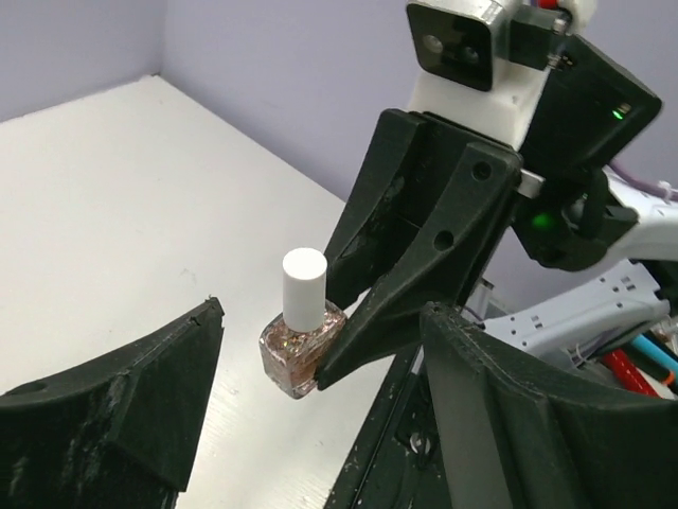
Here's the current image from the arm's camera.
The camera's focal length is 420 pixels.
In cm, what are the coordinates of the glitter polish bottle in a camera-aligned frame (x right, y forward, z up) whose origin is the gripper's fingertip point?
-1.2, 1.7, -1.3
